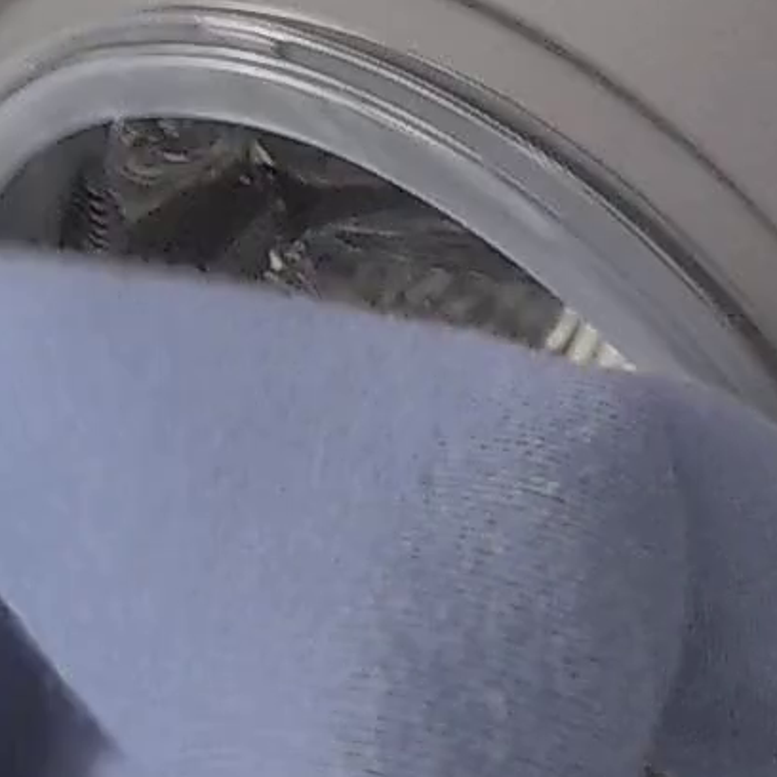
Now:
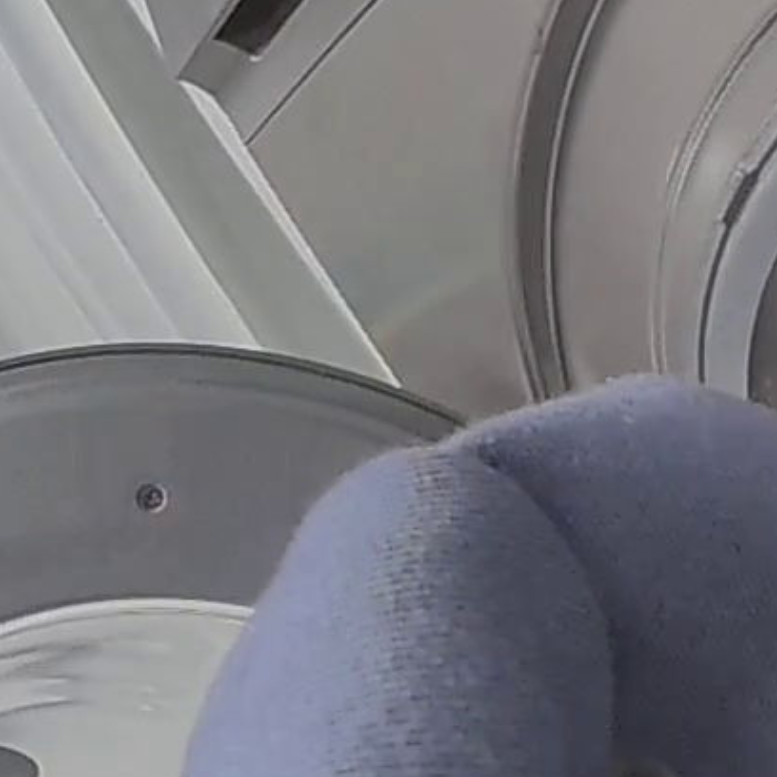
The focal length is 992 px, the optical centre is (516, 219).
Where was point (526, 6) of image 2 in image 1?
out of view
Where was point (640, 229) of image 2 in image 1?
out of view
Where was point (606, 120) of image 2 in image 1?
out of view
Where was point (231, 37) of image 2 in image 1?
out of view
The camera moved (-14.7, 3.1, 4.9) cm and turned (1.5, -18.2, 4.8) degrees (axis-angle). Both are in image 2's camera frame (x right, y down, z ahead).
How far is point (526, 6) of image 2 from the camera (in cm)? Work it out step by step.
Match in image 1: out of view, so can't triangulate
Estimated depth ≈ 28.8 cm
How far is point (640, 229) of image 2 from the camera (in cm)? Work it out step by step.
Match in image 1: out of view, so can't triangulate
Estimated depth ≈ 31.4 cm
